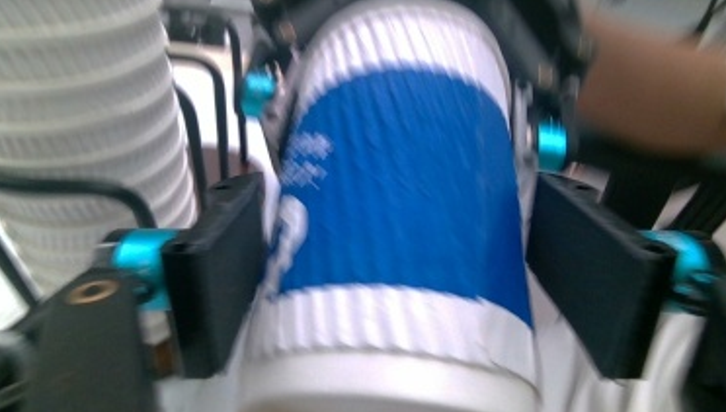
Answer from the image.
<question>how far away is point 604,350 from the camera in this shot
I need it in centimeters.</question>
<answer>8.1 centimeters.</answer>
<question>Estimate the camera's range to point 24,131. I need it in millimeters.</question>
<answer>132 millimeters.</answer>
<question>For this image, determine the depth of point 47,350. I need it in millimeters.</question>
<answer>50 millimeters.</answer>
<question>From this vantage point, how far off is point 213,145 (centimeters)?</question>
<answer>35.8 centimeters.</answer>
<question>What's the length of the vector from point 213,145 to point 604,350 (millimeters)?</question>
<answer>336 millimeters.</answer>
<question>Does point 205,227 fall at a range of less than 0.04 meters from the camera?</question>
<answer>No.</answer>
